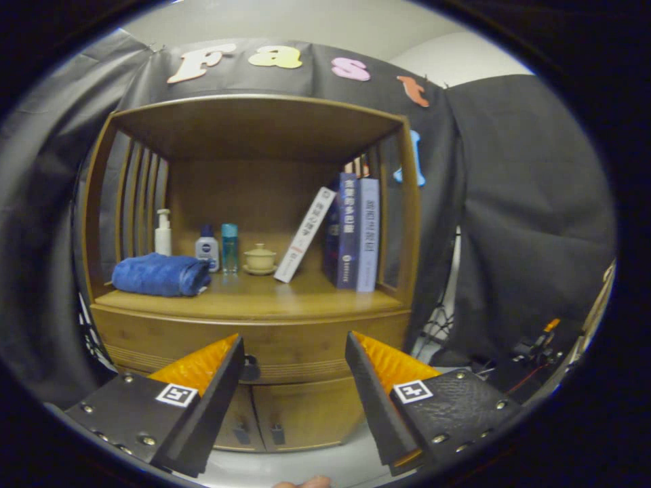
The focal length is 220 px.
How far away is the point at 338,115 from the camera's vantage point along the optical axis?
352mm

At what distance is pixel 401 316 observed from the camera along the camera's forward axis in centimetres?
34.2

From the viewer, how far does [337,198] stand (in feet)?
1.544

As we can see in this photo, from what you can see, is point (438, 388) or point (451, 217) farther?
point (451, 217)

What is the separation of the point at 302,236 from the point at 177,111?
1.296 feet

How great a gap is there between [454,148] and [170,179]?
4.222 ft

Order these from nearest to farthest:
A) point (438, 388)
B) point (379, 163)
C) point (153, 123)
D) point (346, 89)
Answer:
1. point (438, 388)
2. point (153, 123)
3. point (379, 163)
4. point (346, 89)

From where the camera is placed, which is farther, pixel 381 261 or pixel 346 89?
pixel 346 89

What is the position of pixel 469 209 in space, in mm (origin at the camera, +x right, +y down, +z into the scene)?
(760, -214, 972)

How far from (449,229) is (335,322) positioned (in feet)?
3.003

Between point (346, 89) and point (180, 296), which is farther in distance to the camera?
point (346, 89)

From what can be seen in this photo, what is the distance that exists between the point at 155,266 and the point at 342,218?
369mm

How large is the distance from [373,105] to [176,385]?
1090mm

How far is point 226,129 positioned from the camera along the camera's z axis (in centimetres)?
37.7

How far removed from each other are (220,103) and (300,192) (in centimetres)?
39.6

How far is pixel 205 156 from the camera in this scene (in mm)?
515

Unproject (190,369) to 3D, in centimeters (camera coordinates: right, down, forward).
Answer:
(-6.7, 7.5, 8.0)

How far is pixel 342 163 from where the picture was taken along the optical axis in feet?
2.073

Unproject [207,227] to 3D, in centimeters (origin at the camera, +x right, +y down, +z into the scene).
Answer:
(-30.1, -5.2, 51.1)

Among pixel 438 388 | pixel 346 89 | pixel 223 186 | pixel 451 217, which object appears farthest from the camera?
pixel 451 217

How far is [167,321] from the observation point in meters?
0.231

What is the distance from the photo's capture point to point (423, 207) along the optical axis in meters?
0.862

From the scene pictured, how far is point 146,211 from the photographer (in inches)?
15.75
